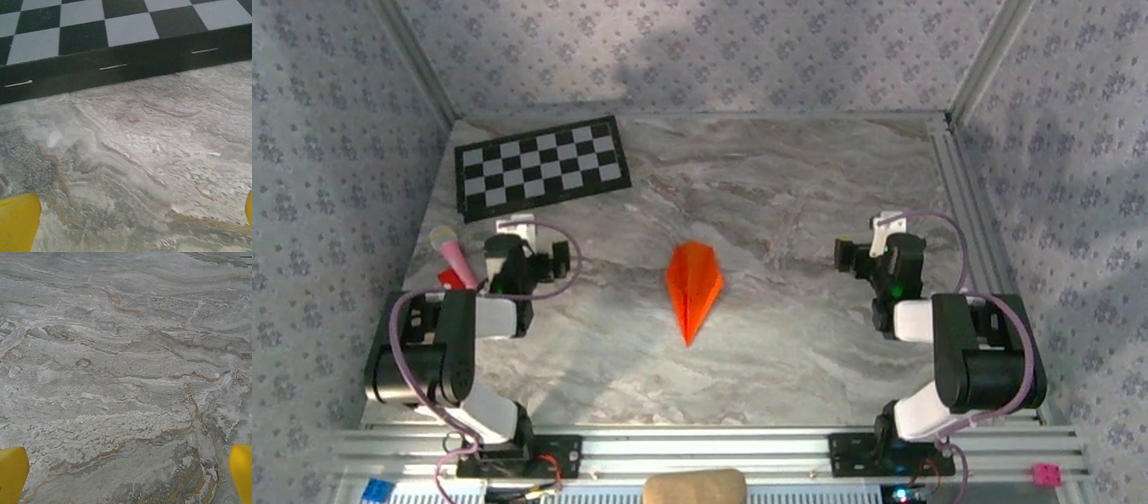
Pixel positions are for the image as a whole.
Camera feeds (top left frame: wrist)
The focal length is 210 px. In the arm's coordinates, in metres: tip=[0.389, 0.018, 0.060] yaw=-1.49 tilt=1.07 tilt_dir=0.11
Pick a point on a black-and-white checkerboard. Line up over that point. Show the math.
Black-and-white checkerboard: at (109, 26)
Where the gripper would land: (144, 222)
Offset right in the picture ≈ -0.026 m
Offset up in the picture ≈ 0.146 m
Picture right, in the arm's axes = (cos(yaw), sin(yaw)) = (cos(-1.49), sin(-1.49)) = (0.081, -0.997)
Picture up, in the arm's axes = (-sin(yaw), cos(yaw)) = (0.997, 0.081)
Move = offset right · picture right + offset up · picture up = -0.026 · (0.081, -0.997) + 0.146 · (0.997, 0.081) = (0.143, 0.038) m
New position = tip + move = (0.389, 0.018) + (0.143, 0.038) = (0.532, 0.056) m
Length of the move = √(0.143² + 0.038²) = 0.148 m
Lined up to begin with (within 0.02 m)? 0.148 ≥ 0.02, so no
